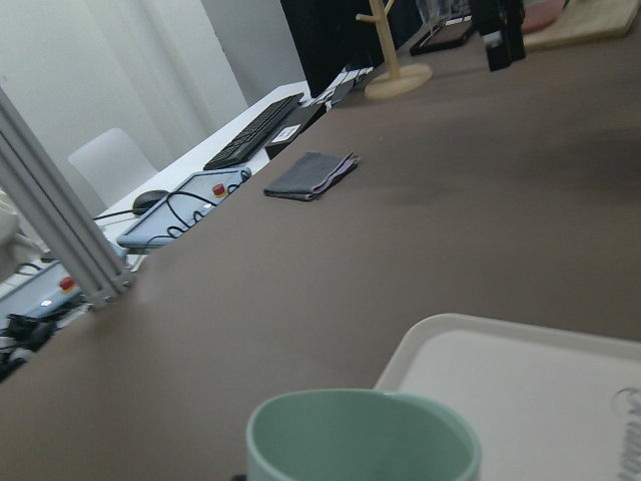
The nearer to the camera, of the spot at (82, 242) and the tray near (521, 371), is the tray near (521, 371).
Relative to the camera, the spot at (485, 135) sits at a depth of 0.68m.
From where the picture was taken, the spot at (200, 322) is about 0.55m away.
Between the spot at (530, 212) and the spot at (550, 56), the one more in the foreground is the spot at (530, 212).
The camera depth at the spot at (36, 454) is 0.46m.
